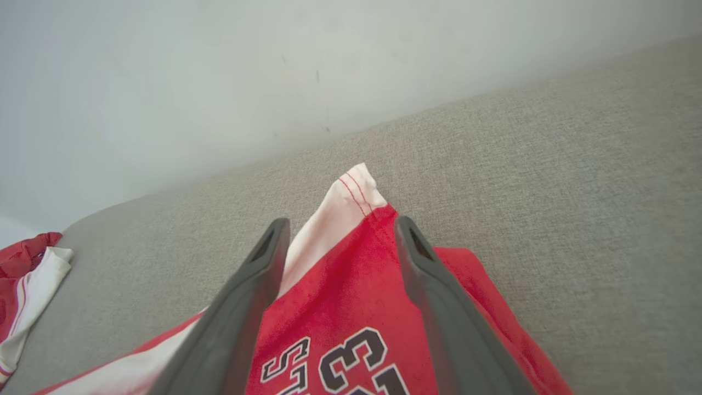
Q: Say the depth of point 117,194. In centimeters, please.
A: approximately 63.2 cm
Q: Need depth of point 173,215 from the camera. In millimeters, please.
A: approximately 278 mm
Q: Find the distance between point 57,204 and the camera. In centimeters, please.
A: approximately 68.6 cm
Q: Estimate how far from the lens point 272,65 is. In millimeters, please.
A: approximately 368 mm
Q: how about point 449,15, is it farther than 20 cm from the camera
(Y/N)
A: Y
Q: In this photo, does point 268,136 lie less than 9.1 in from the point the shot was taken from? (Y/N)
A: N
